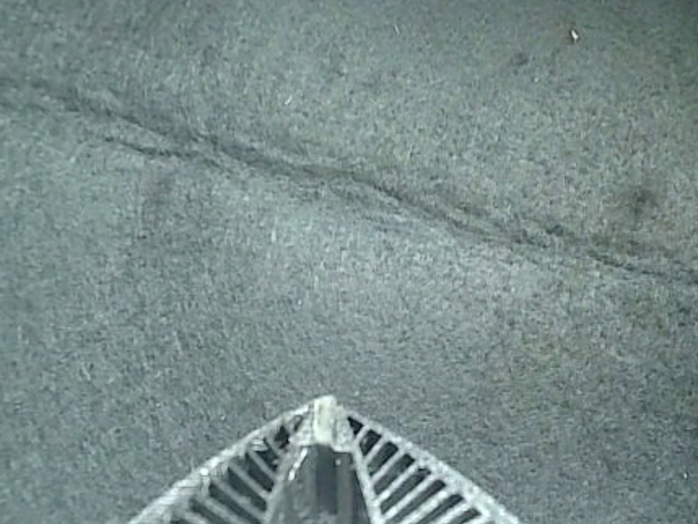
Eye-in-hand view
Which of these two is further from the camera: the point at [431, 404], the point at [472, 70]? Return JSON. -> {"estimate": "point at [472, 70]"}
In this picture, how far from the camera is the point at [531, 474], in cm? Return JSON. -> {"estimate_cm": 15.9}
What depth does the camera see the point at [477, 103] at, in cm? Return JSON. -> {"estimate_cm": 20.0}
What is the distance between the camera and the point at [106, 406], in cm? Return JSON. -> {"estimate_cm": 16.3}
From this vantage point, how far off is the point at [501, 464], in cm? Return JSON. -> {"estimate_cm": 16.0}
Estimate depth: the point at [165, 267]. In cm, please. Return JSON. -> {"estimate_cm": 17.4}
